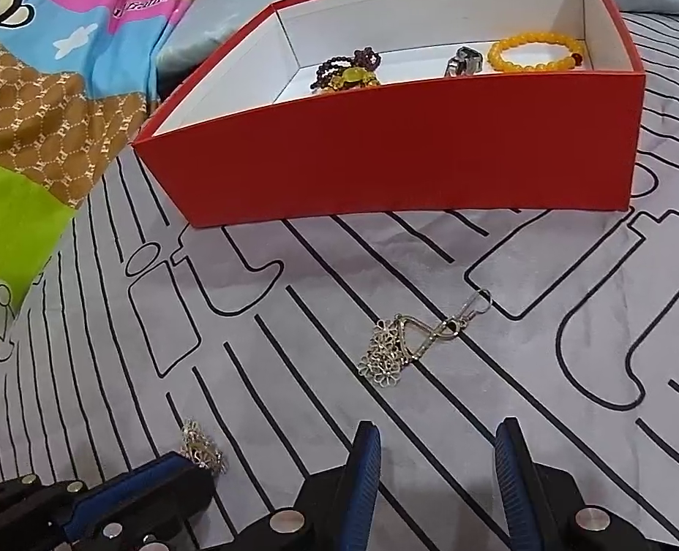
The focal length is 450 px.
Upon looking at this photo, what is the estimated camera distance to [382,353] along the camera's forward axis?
163 mm

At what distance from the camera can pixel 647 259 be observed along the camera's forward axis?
0.143 metres

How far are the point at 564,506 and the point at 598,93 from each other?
0.127 m

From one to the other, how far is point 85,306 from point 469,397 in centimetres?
23.9

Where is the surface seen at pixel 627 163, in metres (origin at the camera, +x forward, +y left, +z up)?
(0.141, -0.104, 0.045)

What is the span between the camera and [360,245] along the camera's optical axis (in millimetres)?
199

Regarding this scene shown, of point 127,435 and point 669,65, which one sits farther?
point 669,65

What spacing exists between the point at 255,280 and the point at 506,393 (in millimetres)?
124

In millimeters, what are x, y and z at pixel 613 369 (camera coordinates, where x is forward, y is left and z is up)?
(127, -89, -30)

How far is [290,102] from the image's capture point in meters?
0.166

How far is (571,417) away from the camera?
4.89 inches

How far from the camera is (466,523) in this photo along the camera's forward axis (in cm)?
11.8

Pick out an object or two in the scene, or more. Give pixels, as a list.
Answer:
- dark bead bracelet (350, 71)
- yellow bead bracelet (535, 52)

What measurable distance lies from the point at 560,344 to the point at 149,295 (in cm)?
20.6

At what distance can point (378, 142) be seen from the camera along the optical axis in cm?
17.2

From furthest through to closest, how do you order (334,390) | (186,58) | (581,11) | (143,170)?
(186,58) → (143,170) → (581,11) → (334,390)

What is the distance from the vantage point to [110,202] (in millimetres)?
326

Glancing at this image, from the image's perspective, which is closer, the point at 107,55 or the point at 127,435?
the point at 127,435
